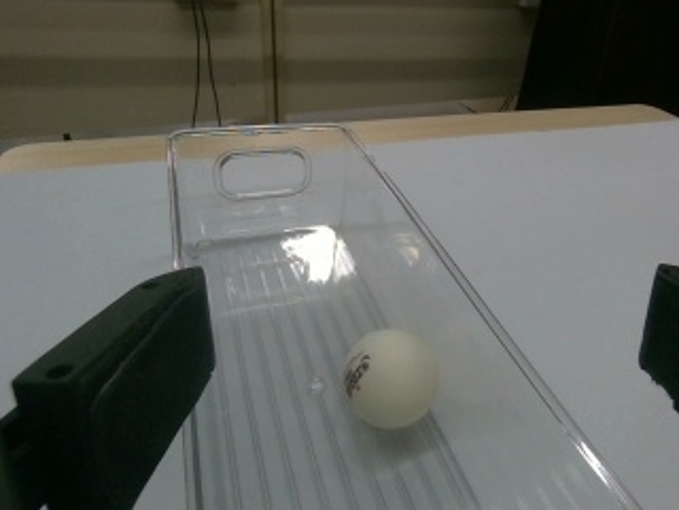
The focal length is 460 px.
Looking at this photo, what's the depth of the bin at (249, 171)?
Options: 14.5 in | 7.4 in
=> 14.5 in
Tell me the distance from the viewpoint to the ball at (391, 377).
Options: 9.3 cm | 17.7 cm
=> 17.7 cm
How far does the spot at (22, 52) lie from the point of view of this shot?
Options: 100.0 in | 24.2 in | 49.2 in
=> 49.2 in
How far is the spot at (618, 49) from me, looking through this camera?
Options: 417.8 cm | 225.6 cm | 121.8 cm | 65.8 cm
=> 121.8 cm
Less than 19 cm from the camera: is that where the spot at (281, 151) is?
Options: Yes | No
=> No
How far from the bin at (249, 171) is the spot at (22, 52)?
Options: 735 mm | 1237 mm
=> 1237 mm
